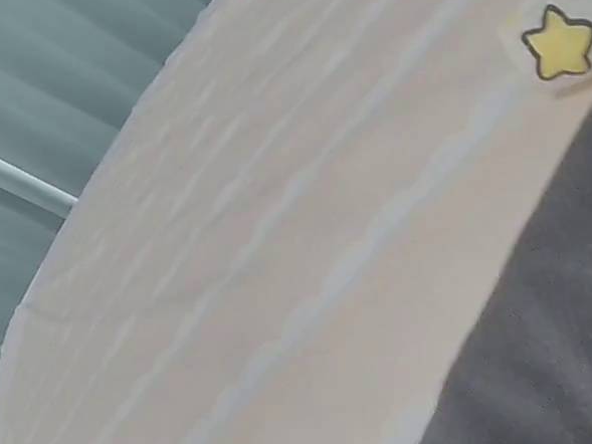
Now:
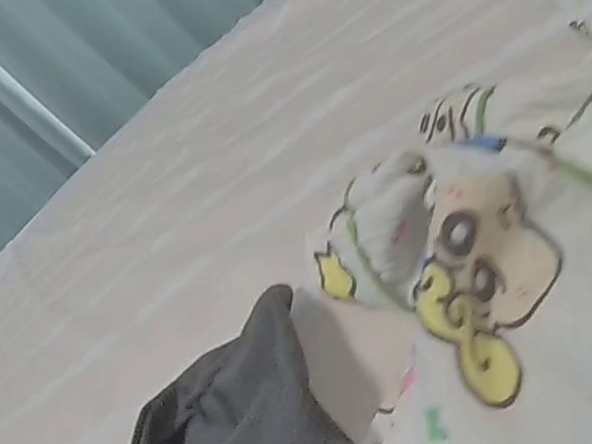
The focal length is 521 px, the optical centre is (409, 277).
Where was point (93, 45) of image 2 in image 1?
[51, 90]
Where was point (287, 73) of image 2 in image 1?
[302, 11]
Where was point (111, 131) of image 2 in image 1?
[92, 165]
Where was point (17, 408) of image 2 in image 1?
[105, 425]
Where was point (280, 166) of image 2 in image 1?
[353, 66]
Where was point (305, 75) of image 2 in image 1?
[326, 2]
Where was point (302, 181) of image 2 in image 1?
[392, 62]
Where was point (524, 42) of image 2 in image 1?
out of view
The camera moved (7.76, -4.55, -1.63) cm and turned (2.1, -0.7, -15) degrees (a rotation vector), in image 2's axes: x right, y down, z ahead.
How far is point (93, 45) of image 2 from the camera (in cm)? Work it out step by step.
Same point in image 1: (51, 90)
Lens distortion: too large to triangulate
Depth ≈ 114.7 cm
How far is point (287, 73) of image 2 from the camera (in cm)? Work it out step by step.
Same point in image 1: (302, 11)
Lens distortion: too large to triangulate
Depth ≈ 42.1 cm
